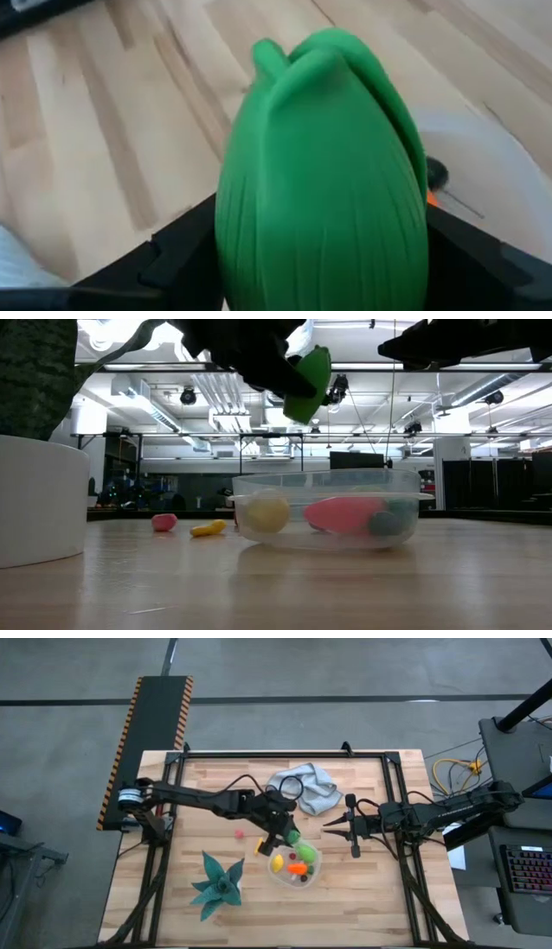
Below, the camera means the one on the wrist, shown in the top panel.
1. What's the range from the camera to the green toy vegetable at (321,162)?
6.7 centimeters
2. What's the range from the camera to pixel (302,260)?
6.8 centimeters
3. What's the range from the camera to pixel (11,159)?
35.8 centimeters
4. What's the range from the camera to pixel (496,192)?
27.0 centimeters
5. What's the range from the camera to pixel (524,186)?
26.8 centimeters
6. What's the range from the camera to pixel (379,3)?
39.4 centimeters
